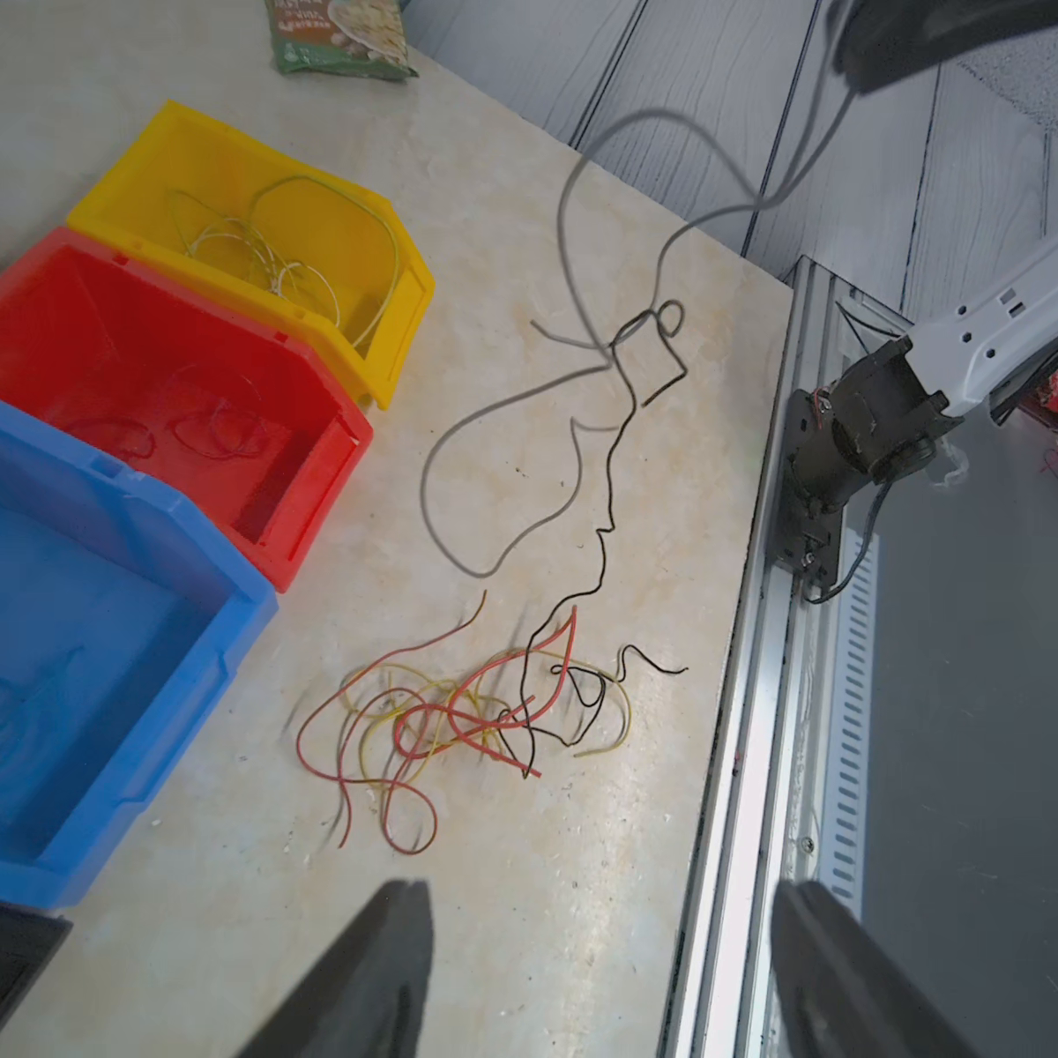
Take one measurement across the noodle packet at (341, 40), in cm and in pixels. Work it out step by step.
Physical size: about 11.9 cm
Opposite edges: (272, 40), (406, 40)
Apparent size = 406 - 272 = 134 px
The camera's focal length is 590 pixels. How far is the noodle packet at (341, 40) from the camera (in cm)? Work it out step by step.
Distance = focal length * physical size / apparent size = 590 * 11.9 / 134 = 52.4 cm
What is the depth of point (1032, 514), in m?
0.679
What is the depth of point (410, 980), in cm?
8.4
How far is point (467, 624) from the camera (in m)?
0.397
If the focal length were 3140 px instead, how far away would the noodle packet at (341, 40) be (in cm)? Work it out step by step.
Distance = focal length * physical size / apparent size = 3140 * 11.9 / 134 = 278.9 cm
